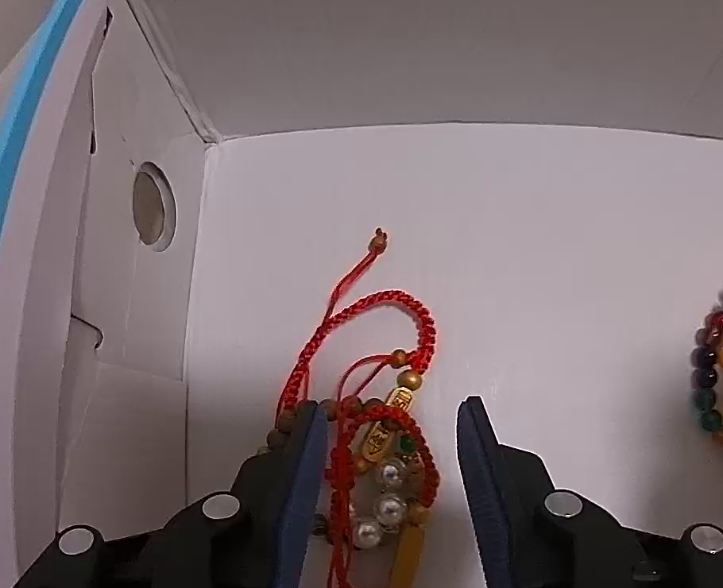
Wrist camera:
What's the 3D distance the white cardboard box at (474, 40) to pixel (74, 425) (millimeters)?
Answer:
About 186 mm apart.
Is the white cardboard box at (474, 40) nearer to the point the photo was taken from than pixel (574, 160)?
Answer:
yep
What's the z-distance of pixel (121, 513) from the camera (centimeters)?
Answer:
Looks like 12.6 cm.
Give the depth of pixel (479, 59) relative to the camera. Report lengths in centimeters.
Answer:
Maybe 17.5 cm.
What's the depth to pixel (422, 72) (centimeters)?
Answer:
Roughly 18.4 cm from the viewpoint.
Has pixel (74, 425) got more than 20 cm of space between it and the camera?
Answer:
nope
